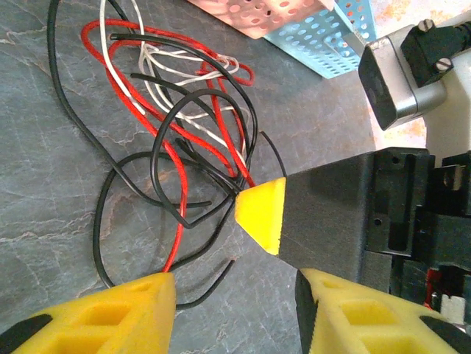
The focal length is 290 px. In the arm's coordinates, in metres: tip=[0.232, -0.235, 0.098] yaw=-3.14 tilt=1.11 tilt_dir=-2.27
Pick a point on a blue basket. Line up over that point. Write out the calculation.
Blue basket: pixel (326, 40)
Where the gripper would land: (104, 280)
Offset right in the image ~ 0.200 m
Offset up in the image ~ 0.255 m
Image right, in the arm's axes = (cos(yaw), sin(yaw)) = (cos(-3.14), sin(-3.14)) = (-1.000, -0.002)
Image up, in the arm's axes = (-sin(yaw), cos(yaw)) = (0.002, -1.000)
Move = offset right * image right + offset up * image up = 0.200 * (-1.000, -0.002) + 0.255 * (0.002, -1.000) = (-0.199, -0.255) m
Goal = tip + move = (0.232, -0.235) + (-0.199, -0.255) = (0.033, -0.490) m
Distance to move = sqrt((-0.199)**2 + (-0.255)**2) = 0.323 m
Lined up to begin with (within 0.02 m)? 0.323 >= 0.02, so no
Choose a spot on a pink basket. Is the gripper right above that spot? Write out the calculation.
Pink basket: pixel (255, 18)
Where the gripper would land: (104, 280)
Offset right in the image ~ 0.096 m
Offset up in the image ~ 0.223 m
Image right, in the arm's axes = (cos(yaw), sin(yaw)) = (cos(-3.14), sin(-3.14)) = (-1.000, -0.002)
Image up, in the arm's axes = (-sin(yaw), cos(yaw)) = (0.002, -1.000)
Move = offset right * image right + offset up * image up = 0.096 * (-1.000, -0.002) + 0.223 * (0.002, -1.000) = (-0.096, -0.223) m
Goal = tip + move = (0.232, -0.235) + (-0.096, -0.223) = (0.136, -0.458) m
Distance to move = sqrt((-0.096)**2 + (-0.223)**2) = 0.243 m
Lined up (within 0.02 m)? 0.243 >= 0.02, so no
